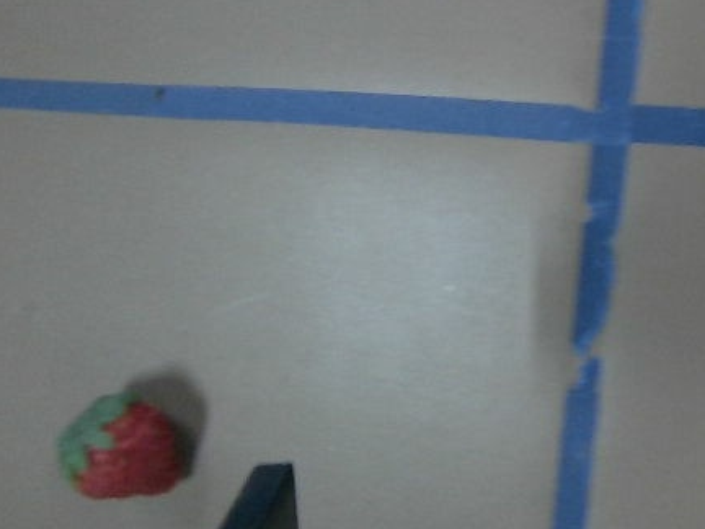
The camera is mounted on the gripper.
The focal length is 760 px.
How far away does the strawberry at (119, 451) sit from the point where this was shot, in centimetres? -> 23.2 cm
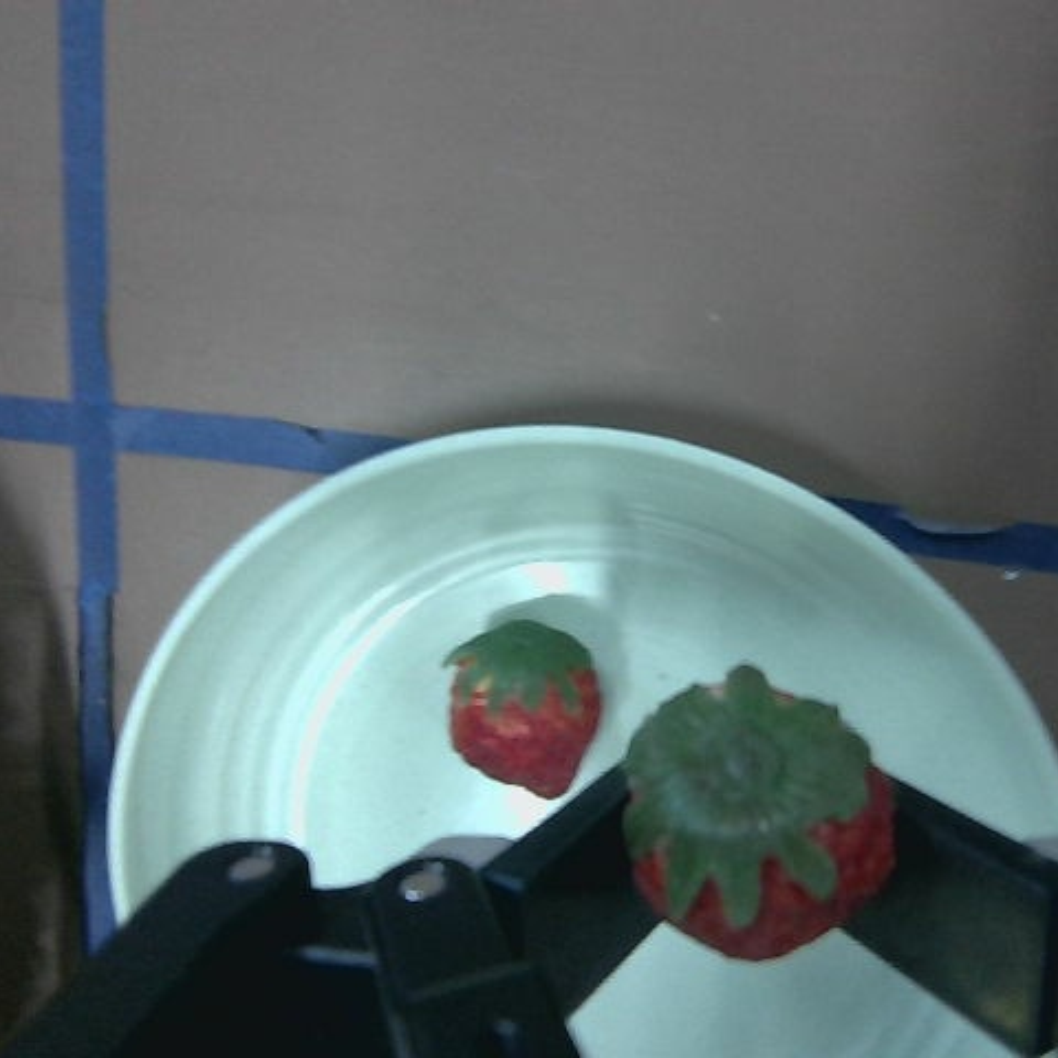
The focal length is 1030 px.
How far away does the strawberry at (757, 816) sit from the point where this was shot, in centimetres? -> 12.1 cm
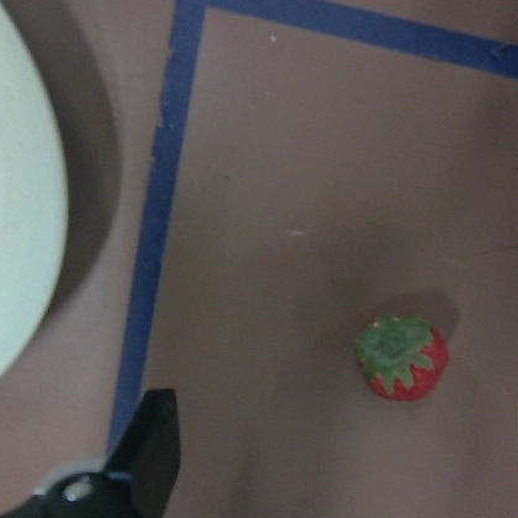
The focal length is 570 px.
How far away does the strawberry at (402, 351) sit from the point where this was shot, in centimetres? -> 20.5 cm
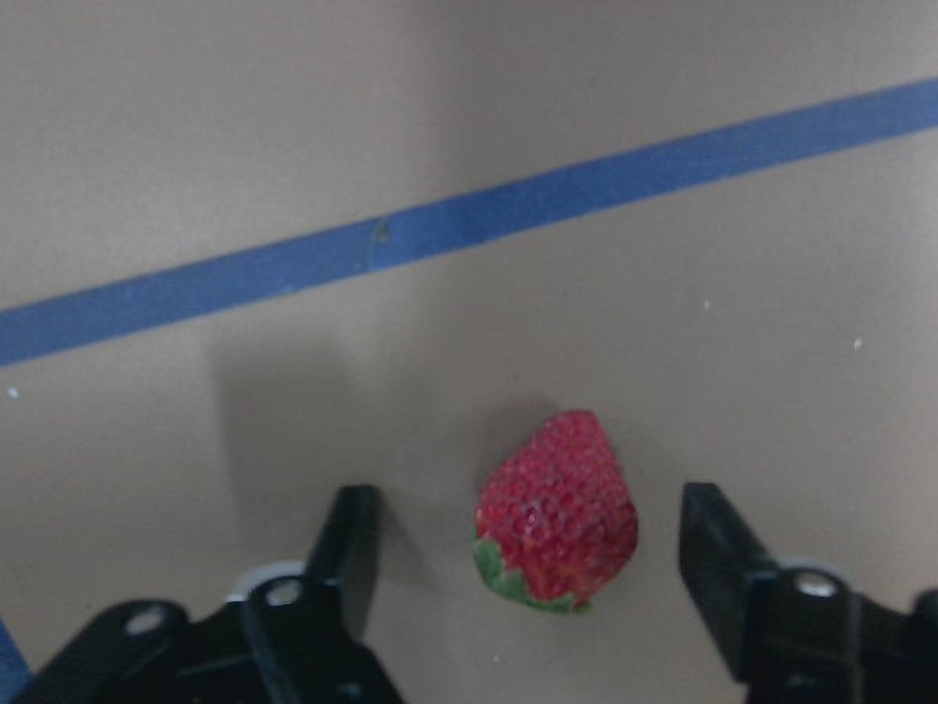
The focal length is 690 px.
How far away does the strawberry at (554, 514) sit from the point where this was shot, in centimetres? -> 12.9 cm
